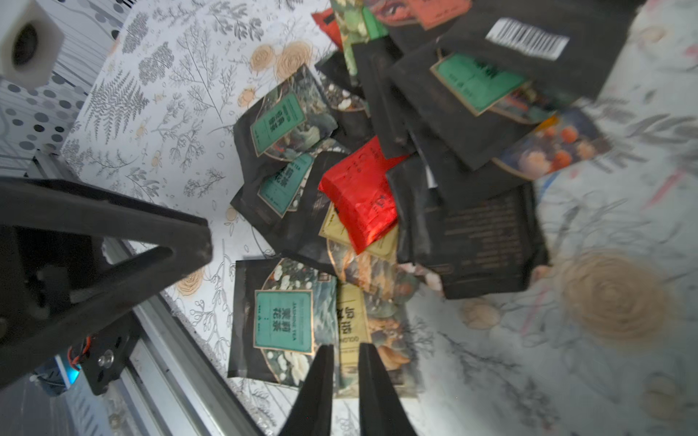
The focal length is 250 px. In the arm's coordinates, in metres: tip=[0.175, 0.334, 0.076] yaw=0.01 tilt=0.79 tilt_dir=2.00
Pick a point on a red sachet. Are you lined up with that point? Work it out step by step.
Red sachet: at (354, 185)
Going straight down, the gripper lands at: (384, 331)
Gap right in the image ≈ -0.010 m
Gap up in the image ≈ 0.081 m
Image right, in the arm's axes = (cos(yaw), sin(yaw)) = (cos(0.01), sin(0.01)) = (1.000, 0.010)
Image up, in the arm's axes = (-sin(yaw), cos(yaw)) = (-0.010, 1.000)
Move = gap right × image right + gap up × image up = -0.010 × (1.000, 0.010) + 0.081 × (-0.010, 1.000) = (-0.011, 0.081) m
Goal = tip + move = (0.175, 0.334) + (-0.011, 0.081) = (0.164, 0.415) m
Distance to move = √((-0.011)² + 0.081²) = 0.082 m
Lined up (within 0.02 m)? 0.082 ≥ 0.02, so no
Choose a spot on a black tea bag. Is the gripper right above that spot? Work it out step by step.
Black tea bag: at (556, 41)
Going straight down, the gripper lands at: (384, 331)
Gap right in the image ≈ 0.098 m
Gap up in the image ≈ 0.137 m
Image right, in the arm's axes = (cos(yaw), sin(yaw)) = (cos(0.01), sin(0.01)) = (1.000, 0.010)
Image up, in the arm's axes = (-sin(yaw), cos(yaw)) = (-0.010, 1.000)
Move = gap right × image right + gap up × image up = 0.098 × (1.000, 0.010) + 0.137 × (-0.010, 1.000) = (0.097, 0.138) m
Goal = tip + move = (0.175, 0.334) + (0.097, 0.138) = (0.272, 0.472) m
Distance to move = √(0.097² + 0.138²) = 0.169 m
Lined up (within 0.02 m)? 0.169 ≥ 0.02, so no
